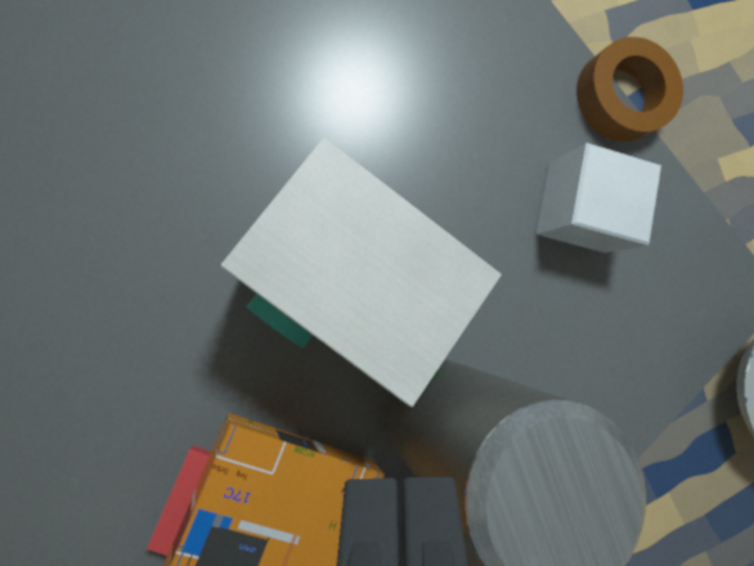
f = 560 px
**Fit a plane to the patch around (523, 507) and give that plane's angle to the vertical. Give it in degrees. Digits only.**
90

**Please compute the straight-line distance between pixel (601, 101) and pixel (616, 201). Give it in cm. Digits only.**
6.2

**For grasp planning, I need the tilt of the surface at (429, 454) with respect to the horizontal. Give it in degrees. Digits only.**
90

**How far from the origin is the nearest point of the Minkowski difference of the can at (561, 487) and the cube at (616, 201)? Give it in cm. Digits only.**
8.1

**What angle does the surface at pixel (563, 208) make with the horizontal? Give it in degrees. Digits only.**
90

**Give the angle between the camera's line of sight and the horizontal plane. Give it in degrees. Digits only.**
80

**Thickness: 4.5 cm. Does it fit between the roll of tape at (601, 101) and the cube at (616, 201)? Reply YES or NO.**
NO

